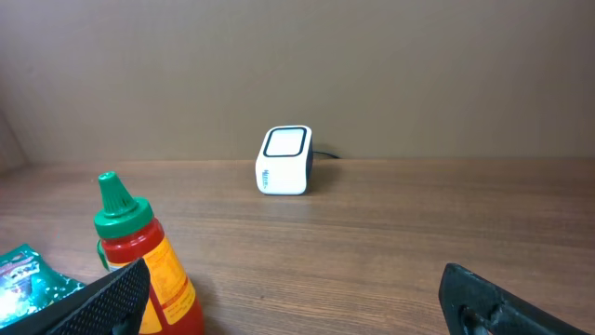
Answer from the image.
**If the arm picks up objects in order from the left of the image to the right, which does it grab first, the white cube scanner or the bottle seen at (x=133, y=238)?**
The bottle

**Would the green packet seen at (x=33, y=287) be on the left or right hand side of a person facing the camera head-on?**
Right

**As the camera sees it, are both 'the gripper isn't right of the bottle seen at (x=133, y=238)' and 'the bottle seen at (x=133, y=238) isn't left of the gripper' true?**
No

**If the green packet seen at (x=33, y=287) and the white cube scanner traded places, would the green packet seen at (x=33, y=287) then be on the right or left of the white cube scanner in the photo?**
Right

